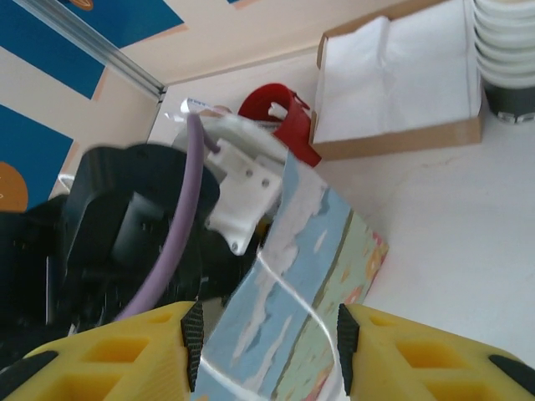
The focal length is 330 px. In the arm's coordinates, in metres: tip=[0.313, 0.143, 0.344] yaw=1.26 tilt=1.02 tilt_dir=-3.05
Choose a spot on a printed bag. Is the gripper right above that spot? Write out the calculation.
Printed bag: at (318, 276)
Going straight down, the gripper lands at: (435, 343)
Gap right in the image ≈ -0.059 m
Gap up in the image ≈ 0.048 m
Image right, in the arm's axes = (cos(yaw), sin(yaw)) = (cos(1.26), sin(1.26)) = (0.306, 0.952)
Image up, in the arm's axes = (-sin(yaw), cos(yaw)) = (-0.952, 0.306)
Move = gap right × image right + gap up × image up = -0.059 × (0.306, 0.952) + 0.048 × (-0.952, 0.306) = (-0.064, -0.041) m
Goal = tip + move = (0.313, 0.143) + (-0.064, -0.041) = (0.249, 0.102) m
Distance to move = √((-0.064)² + (-0.041)²) = 0.076 m
Lined up (within 0.02 m)? 0.076 ≥ 0.02, so no
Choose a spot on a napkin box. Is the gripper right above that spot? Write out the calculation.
Napkin box: at (402, 83)
Going straight down, the gripper lands at: (435, 343)
Gap right in the image ≈ 0.026 m, ignoring height (the point only appears left of the landing spot because of the viewpoint)
Gap up in the image ≈ 0.313 m
Image right, in the arm's axes = (cos(yaw), sin(yaw)) = (cos(1.26), sin(1.26)) = (0.306, 0.952)
Image up, in the arm's axes = (-sin(yaw), cos(yaw)) = (-0.952, 0.306)
Move = gap right × image right + gap up × image up = 0.026 × (0.306, 0.952) + 0.313 × (-0.952, 0.306) = (-0.290, 0.121) m
Goal = tip + move = (0.313, 0.143) + (-0.290, 0.121) = (0.023, 0.264) m
Distance to move = √((-0.290)² + 0.121²) = 0.314 m
Lined up (within 0.02 m)? 0.314 ≥ 0.02, so no
